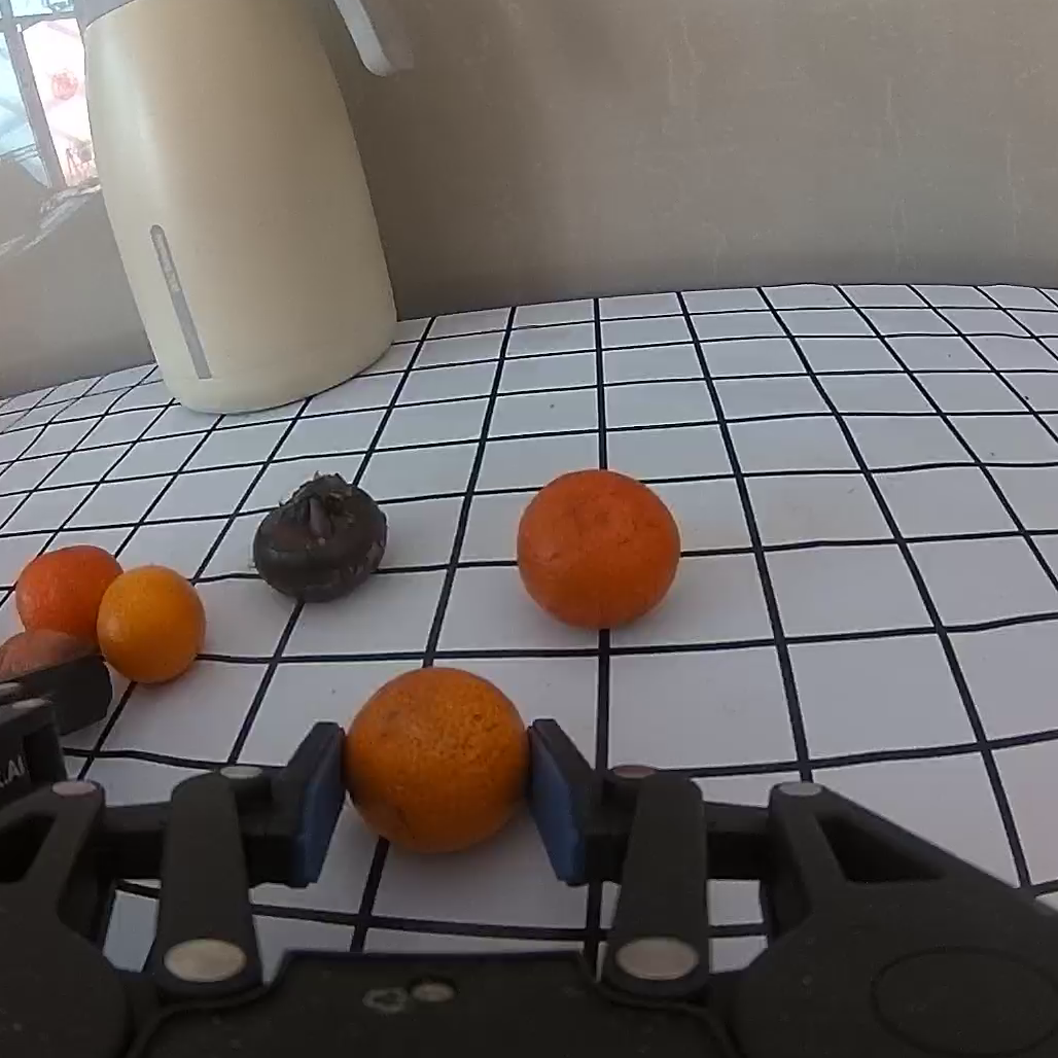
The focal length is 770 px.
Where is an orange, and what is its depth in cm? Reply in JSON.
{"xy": [438, 745], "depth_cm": 12.6}
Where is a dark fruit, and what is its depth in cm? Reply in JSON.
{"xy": [318, 545], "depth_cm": 23.1}
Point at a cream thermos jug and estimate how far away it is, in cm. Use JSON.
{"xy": [238, 202], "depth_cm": 31.6}
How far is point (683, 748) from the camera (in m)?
0.170
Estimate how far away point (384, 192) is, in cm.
42.8
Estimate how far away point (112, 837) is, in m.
0.085
